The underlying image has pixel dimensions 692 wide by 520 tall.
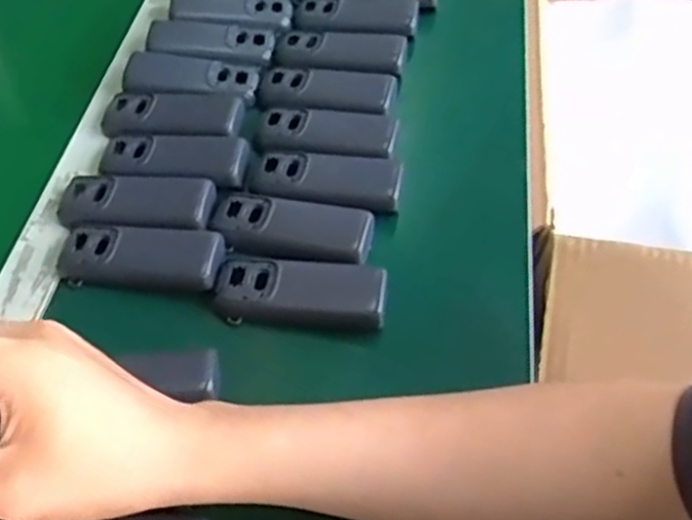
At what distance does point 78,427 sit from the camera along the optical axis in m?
0.300

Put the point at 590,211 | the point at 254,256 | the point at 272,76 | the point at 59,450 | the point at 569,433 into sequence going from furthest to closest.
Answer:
the point at 590,211
the point at 272,76
the point at 254,256
the point at 569,433
the point at 59,450

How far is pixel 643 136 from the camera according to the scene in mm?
972

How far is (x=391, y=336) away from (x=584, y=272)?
14.0 centimetres

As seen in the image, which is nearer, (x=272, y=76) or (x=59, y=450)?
(x=59, y=450)

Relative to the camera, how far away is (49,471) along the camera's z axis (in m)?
0.293

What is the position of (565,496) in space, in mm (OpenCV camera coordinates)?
(99, 106, 351)

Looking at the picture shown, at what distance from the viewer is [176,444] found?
0.317 metres

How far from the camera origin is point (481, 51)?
61.6 cm

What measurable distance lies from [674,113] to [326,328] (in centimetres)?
67.3

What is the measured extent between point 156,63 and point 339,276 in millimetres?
246

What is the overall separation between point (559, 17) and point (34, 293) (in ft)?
2.067

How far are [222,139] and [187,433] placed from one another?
0.264 metres

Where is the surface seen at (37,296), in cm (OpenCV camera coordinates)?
(-19.7, 2.3, 46.9)

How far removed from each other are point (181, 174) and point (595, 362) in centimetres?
30.7

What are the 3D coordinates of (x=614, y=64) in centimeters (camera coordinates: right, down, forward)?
(31.0, -22.7, 88.4)

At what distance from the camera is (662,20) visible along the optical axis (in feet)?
2.706

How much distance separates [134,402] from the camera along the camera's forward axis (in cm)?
31.6

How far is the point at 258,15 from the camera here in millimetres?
624

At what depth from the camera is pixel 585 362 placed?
516 millimetres

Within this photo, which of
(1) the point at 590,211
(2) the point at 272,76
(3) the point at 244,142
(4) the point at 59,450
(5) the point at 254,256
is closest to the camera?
(4) the point at 59,450

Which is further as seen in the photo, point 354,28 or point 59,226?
point 354,28

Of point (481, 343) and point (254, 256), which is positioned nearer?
point (254, 256)
